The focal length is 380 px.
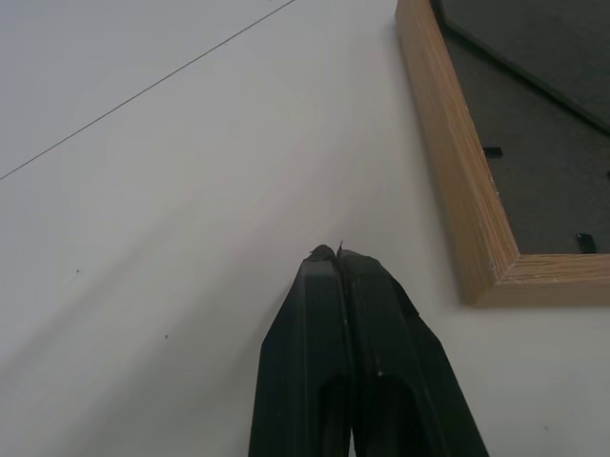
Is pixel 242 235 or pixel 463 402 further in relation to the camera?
pixel 242 235

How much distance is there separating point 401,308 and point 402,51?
0.14 metres

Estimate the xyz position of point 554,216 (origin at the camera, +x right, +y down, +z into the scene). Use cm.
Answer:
(7.6, -0.4, 11.3)

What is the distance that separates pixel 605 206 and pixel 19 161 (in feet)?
0.68

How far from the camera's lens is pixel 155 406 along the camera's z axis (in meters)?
0.10

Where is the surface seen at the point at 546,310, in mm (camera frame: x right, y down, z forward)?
(68, 23, 105)

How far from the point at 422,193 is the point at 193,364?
0.297ft

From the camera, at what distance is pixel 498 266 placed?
0.09 metres

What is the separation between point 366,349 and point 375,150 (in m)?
0.10

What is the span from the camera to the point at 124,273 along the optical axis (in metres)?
0.12

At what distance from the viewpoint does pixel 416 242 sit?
0.388 ft

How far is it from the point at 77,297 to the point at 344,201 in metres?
0.09

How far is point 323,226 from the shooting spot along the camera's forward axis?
0.399ft

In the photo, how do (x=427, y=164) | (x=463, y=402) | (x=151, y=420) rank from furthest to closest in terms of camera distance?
1. (x=427, y=164)
2. (x=151, y=420)
3. (x=463, y=402)

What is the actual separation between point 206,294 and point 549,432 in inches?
3.72

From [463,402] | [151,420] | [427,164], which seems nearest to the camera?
[463,402]

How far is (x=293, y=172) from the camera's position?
0.13 m

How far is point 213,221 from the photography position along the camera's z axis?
124mm

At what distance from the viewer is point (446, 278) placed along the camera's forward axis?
0.364ft

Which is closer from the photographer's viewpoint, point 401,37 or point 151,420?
point 151,420

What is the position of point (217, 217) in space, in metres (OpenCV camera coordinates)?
(-0.029, -0.004, 0.124)

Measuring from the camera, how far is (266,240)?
4.69 inches
